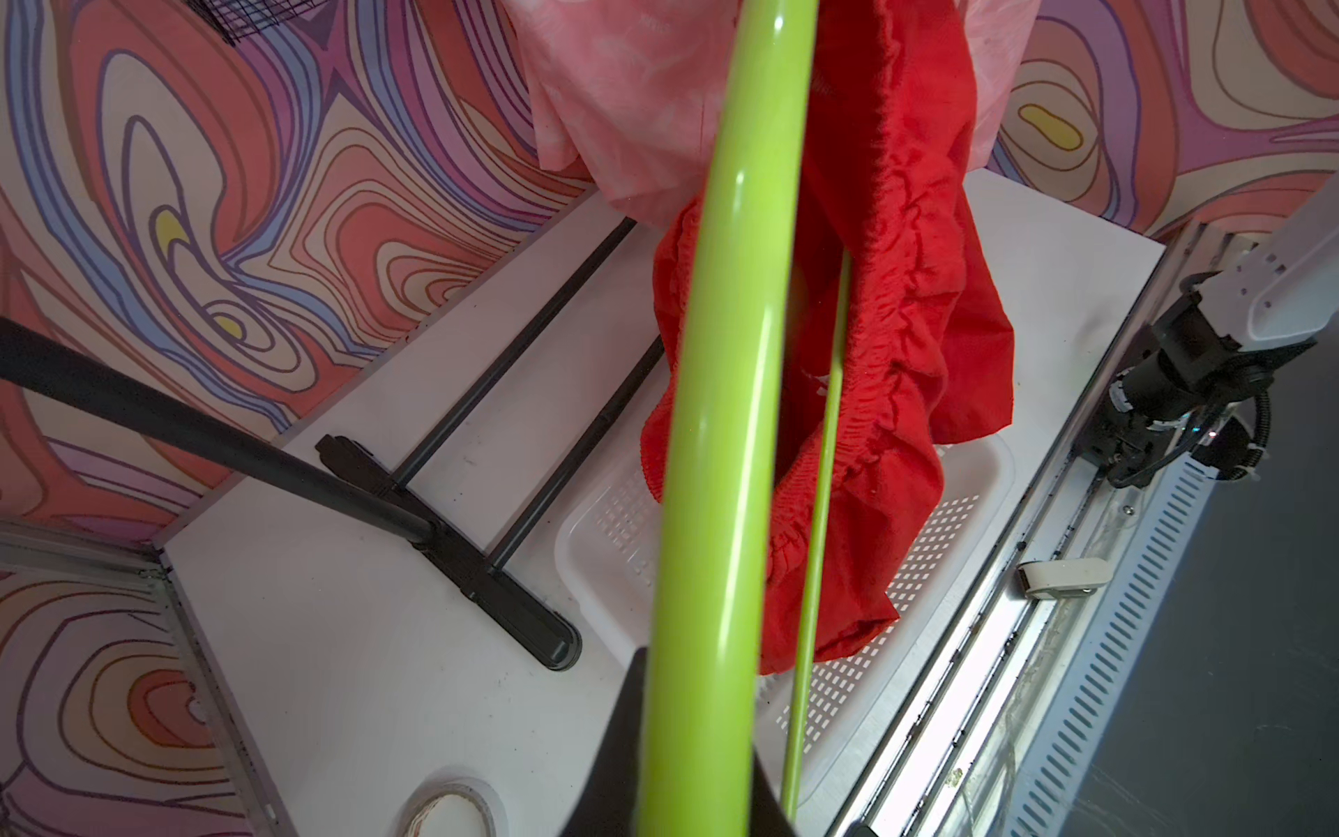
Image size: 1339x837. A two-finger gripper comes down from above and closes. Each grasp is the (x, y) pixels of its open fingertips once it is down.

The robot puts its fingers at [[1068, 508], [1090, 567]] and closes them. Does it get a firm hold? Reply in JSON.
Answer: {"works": false, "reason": "finger_hits_object"}

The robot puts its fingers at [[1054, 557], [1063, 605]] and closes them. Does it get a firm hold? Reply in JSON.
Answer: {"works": true}

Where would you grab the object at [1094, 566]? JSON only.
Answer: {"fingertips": [[1047, 553], [1064, 607]]}

